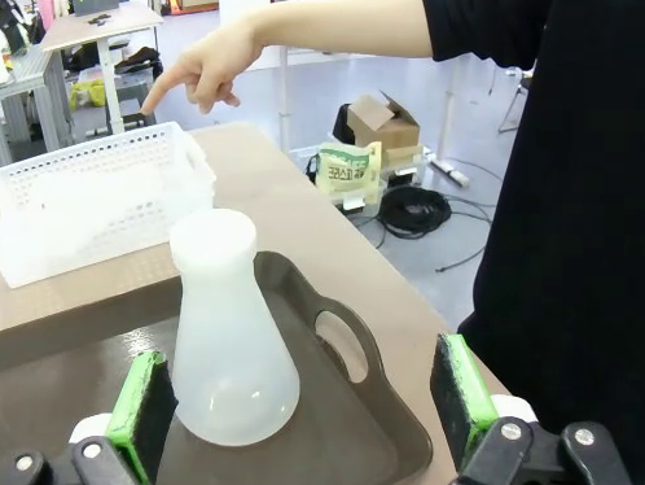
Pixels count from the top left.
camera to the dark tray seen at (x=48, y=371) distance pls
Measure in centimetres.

Around 38.1 centimetres

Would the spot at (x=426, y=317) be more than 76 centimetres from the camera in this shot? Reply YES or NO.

NO

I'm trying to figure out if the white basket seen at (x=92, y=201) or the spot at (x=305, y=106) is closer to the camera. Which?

The white basket seen at (x=92, y=201)

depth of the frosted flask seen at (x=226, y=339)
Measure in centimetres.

Around 28.0 centimetres

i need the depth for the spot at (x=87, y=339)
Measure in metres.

Around 0.414 metres

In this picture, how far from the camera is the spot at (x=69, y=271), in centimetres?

Around 50.0 centimetres

